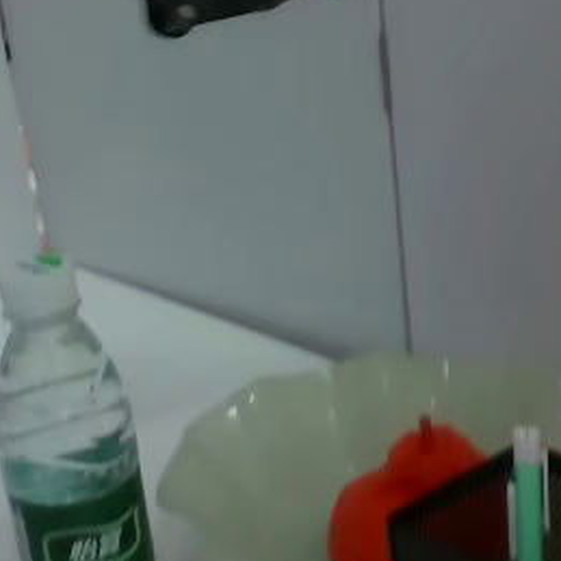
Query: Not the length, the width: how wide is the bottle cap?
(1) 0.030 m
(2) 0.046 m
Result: (1) 0.030 m
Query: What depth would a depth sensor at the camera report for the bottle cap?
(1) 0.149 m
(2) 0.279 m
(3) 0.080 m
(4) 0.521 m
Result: (4) 0.521 m
